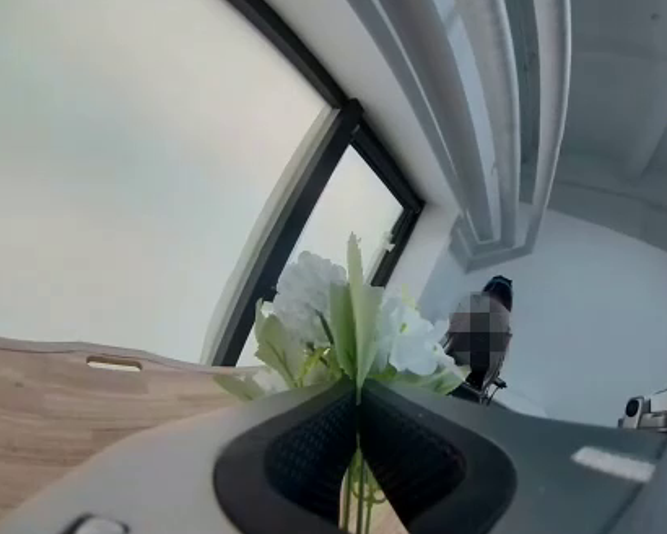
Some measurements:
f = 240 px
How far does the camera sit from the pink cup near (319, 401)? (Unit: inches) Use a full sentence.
The camera can't see the pink cup from here.
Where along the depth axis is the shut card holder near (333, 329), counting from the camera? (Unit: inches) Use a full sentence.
I can't tell, because I don't see any shut card holder.
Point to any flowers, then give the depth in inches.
(352, 328), 4.0 inches
